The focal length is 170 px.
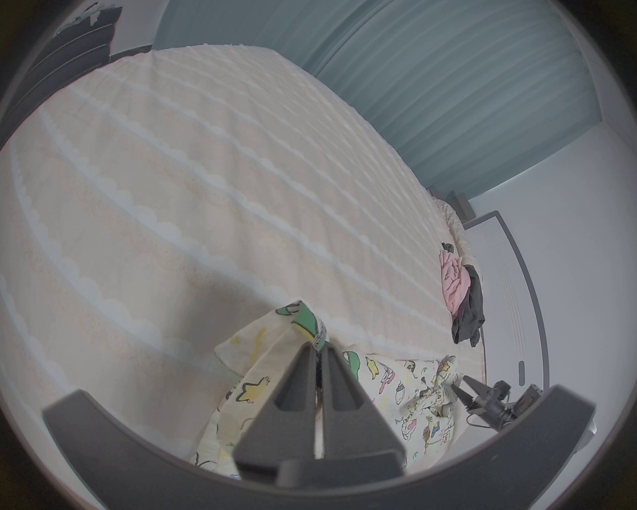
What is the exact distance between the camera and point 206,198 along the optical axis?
15.0cm

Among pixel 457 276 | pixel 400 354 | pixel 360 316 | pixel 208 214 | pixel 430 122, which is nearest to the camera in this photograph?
pixel 208 214

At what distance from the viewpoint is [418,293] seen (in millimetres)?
363

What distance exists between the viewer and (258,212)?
18.3cm

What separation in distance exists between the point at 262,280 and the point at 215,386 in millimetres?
101

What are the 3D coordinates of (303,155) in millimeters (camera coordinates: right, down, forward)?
(-26, -178, 279)

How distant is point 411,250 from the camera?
0.421 metres

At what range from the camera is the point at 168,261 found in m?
0.112

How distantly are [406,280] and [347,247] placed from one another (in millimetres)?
180

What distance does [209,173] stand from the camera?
160 millimetres

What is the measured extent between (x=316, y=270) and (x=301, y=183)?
135 millimetres

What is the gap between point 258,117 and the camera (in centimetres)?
24.7

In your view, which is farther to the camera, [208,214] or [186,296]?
[208,214]

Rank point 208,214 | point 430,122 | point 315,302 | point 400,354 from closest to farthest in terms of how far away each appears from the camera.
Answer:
point 208,214 → point 315,302 → point 400,354 → point 430,122

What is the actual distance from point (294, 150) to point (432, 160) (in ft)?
4.709

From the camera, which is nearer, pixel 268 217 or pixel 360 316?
pixel 268 217

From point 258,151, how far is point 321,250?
0.169 m

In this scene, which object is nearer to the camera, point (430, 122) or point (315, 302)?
point (315, 302)

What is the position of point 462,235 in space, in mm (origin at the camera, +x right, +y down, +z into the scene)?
(968, -131, 939)

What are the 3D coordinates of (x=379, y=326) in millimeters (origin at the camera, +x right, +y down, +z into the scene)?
(92, 106, 238)

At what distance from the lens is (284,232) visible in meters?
0.195

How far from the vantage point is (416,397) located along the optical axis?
0.711 feet

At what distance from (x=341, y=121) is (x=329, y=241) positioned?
1.733 ft
